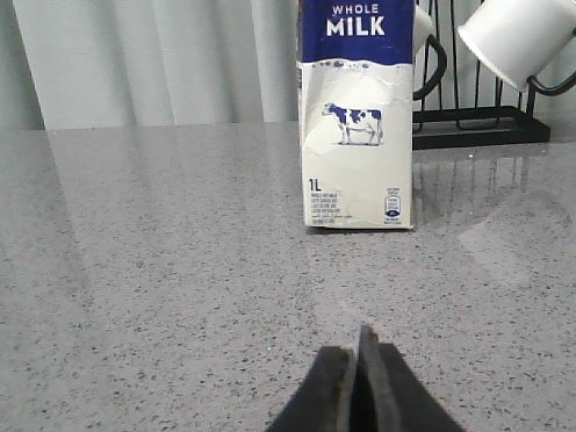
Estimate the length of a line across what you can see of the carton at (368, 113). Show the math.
True span ~ 7.1 cm
Edges: (299, 113), (412, 114)
Apparent span = sqrt((412 - 299)**2 + (114 - 113)**2) = 113 px
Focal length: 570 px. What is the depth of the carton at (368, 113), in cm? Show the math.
Distance from the camera = focal length * true span / apparent span = 570 * 7.1 / 113 = 35.8 cm
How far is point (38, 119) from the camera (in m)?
0.766
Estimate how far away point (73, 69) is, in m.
0.730
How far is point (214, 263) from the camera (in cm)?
36.3
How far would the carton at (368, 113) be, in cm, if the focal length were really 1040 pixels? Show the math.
Distance from the camera = focal length * true span / apparent span = 1040 * 7.1 / 113 = 65.3 cm
